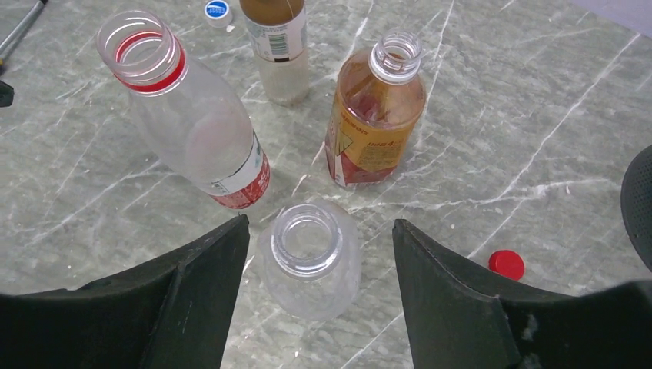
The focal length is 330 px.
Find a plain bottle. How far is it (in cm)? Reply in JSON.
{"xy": [274, 17], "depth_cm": 25.8}
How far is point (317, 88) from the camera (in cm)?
39.1
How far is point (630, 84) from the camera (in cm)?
40.7
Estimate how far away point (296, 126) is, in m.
0.376
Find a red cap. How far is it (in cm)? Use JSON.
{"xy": [506, 261], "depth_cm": 33.4}
